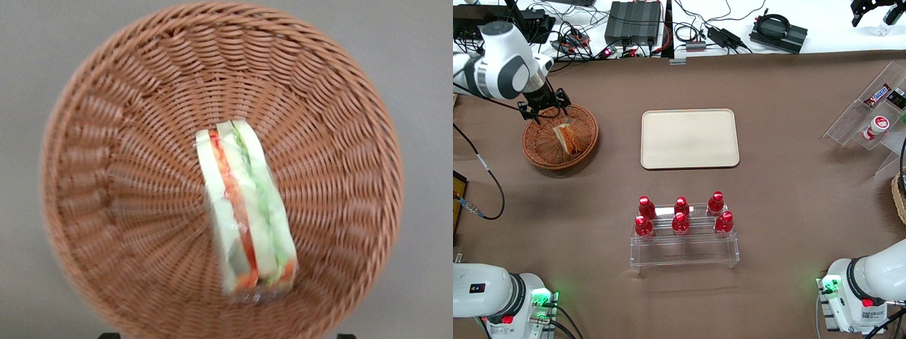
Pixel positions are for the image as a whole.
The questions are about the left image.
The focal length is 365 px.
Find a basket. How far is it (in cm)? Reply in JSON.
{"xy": [124, 162], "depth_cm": 33.5}
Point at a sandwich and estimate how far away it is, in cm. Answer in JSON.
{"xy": [244, 218], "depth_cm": 24.3}
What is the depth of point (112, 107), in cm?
31.1
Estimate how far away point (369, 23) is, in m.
0.318
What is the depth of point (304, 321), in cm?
31.9
